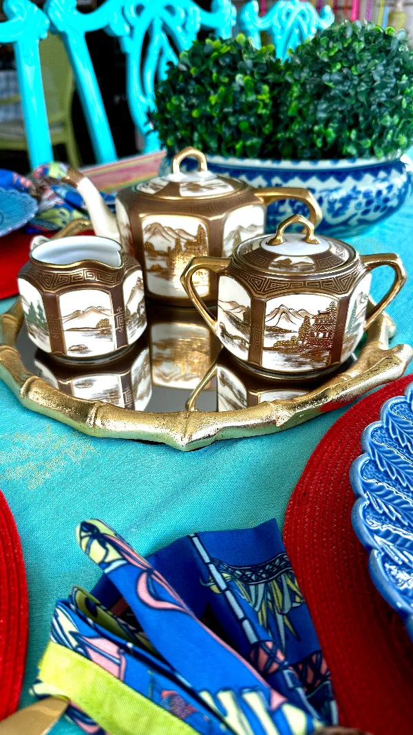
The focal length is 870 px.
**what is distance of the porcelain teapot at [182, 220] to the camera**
73.2 cm

